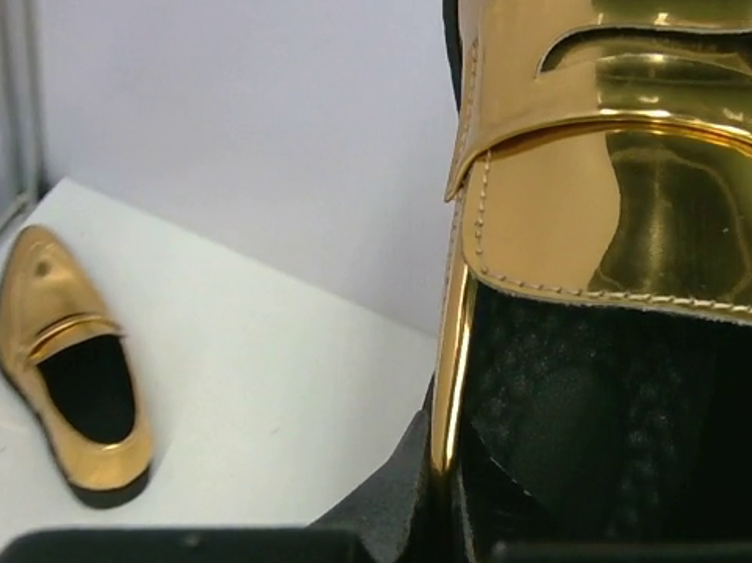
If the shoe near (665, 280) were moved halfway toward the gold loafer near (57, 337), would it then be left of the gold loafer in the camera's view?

no

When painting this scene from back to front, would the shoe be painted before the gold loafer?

no

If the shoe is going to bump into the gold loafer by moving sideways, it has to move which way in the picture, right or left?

left

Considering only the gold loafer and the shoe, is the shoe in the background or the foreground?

the foreground

